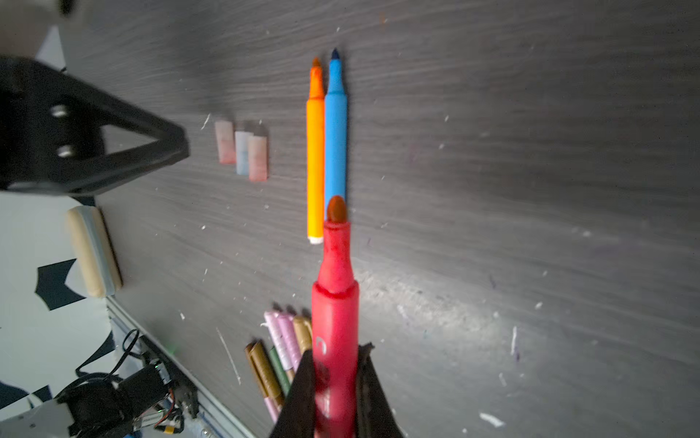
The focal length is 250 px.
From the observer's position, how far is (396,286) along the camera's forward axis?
0.577 feet

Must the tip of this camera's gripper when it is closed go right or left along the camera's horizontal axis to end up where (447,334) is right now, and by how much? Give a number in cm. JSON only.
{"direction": "right", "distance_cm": 7.5}

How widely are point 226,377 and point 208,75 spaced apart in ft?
1.176

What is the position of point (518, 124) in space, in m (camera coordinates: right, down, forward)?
(0.091, -0.045, 0.122)

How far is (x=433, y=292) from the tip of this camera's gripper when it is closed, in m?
0.094

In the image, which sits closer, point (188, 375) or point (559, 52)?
point (559, 52)

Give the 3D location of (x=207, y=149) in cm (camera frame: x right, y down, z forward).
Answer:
(-13.9, -7.3, 26.6)

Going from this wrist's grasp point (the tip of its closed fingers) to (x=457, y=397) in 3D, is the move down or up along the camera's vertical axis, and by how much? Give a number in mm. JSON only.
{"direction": "down", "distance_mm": 63}

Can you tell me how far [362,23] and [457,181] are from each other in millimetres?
109

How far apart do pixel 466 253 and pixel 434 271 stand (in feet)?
0.074

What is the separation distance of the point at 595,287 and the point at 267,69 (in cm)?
24.8

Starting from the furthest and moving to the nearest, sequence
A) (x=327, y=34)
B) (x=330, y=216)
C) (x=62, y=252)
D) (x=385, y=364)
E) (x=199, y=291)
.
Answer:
(x=62, y=252), (x=199, y=291), (x=385, y=364), (x=327, y=34), (x=330, y=216)

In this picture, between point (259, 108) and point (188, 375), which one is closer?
point (259, 108)

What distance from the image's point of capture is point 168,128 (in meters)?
0.179

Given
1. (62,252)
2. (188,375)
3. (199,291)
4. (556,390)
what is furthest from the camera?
(62,252)

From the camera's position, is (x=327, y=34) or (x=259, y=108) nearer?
(x=327, y=34)

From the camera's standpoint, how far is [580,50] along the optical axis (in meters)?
0.106

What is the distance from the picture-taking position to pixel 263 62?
0.201 m

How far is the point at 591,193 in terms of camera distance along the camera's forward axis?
0.371ft

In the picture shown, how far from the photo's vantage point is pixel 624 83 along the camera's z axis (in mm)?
102

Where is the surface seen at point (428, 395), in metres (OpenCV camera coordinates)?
(0.068, 0.119, 0.179)

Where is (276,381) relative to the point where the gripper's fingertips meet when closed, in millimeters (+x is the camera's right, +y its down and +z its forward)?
(-66, 118, 183)

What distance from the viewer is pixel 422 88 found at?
0.142 meters

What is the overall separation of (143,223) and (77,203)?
30.4 cm

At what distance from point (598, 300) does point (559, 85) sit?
0.098 m

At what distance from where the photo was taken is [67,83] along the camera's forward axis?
14.4cm

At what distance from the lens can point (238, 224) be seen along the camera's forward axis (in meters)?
0.262
